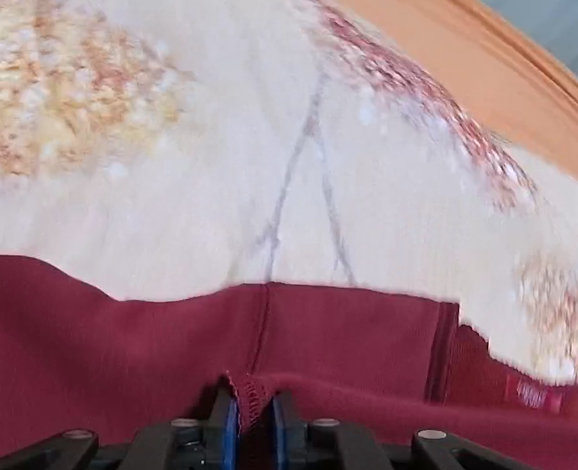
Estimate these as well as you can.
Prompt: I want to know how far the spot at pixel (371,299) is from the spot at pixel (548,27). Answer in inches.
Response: 89.8

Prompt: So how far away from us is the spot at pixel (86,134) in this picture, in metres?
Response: 0.202

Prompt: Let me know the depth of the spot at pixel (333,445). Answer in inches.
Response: 3.6

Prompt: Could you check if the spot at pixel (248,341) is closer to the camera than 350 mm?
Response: yes

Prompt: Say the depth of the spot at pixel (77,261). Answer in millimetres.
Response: 178

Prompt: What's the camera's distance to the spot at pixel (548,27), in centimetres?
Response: 189.6

